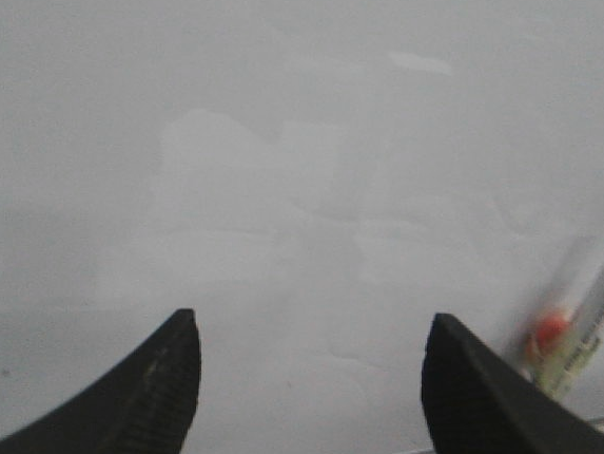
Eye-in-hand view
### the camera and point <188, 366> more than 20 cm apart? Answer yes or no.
no

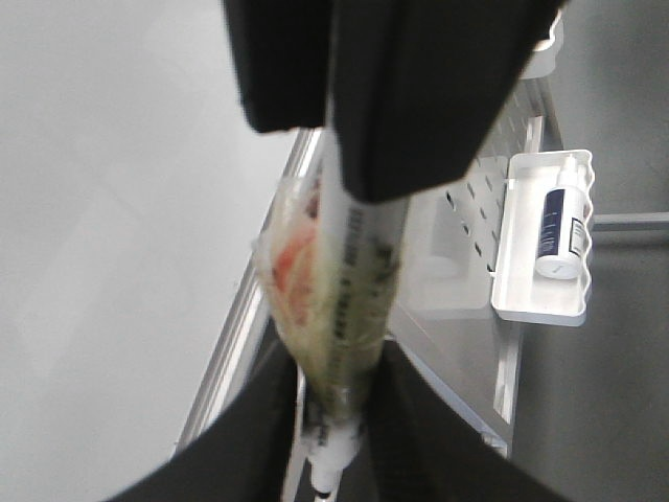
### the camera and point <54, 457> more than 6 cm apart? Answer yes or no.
yes

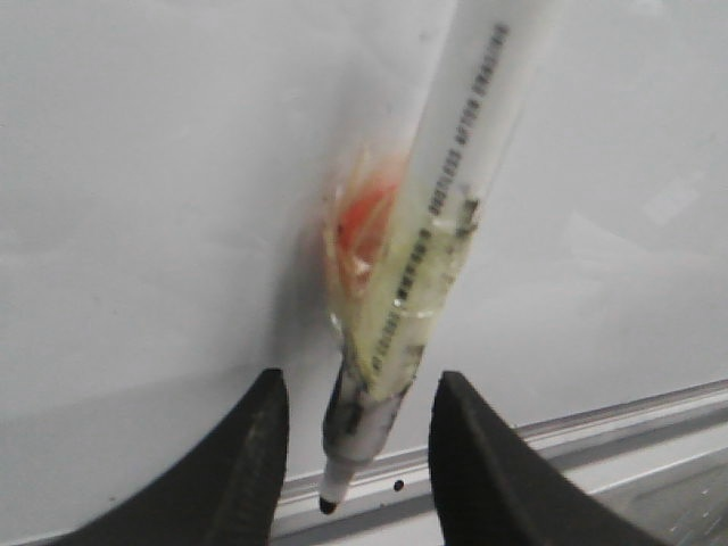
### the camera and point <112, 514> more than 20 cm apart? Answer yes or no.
no

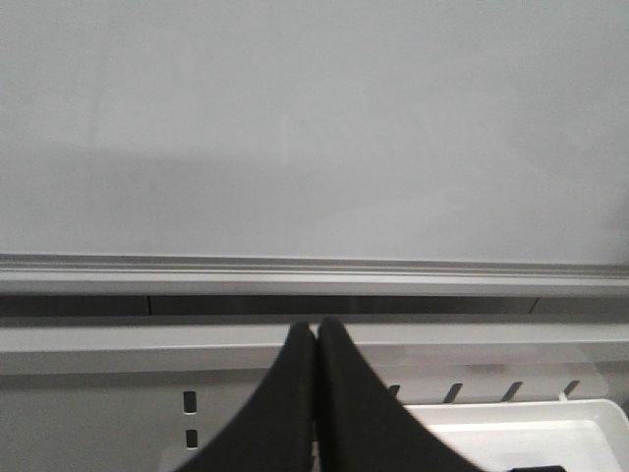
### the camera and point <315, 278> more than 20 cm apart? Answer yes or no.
yes

